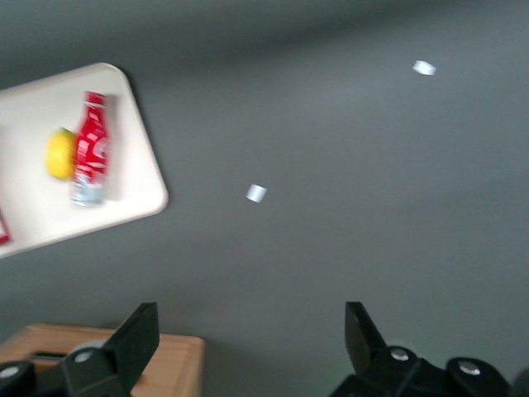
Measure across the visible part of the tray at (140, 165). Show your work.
Actual size ≈ 27.1 cm
Edge pixels: (42, 79), (86, 232)
Size in pixels = sqrt((86 - 42)^2 + (232 - 79)^2) = 159 px
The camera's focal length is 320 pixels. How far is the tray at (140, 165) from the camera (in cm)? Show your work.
Depth = focal length * actual size / size in pixels = 320 * 27.1 / 159 = 54.5 cm
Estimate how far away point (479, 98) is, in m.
0.581
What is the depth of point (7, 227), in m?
0.566
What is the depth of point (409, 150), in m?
0.590
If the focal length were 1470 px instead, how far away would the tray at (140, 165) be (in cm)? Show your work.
Depth = focal length * actual size / size in pixels = 1470 * 27.1 / 159 = 250.5 cm
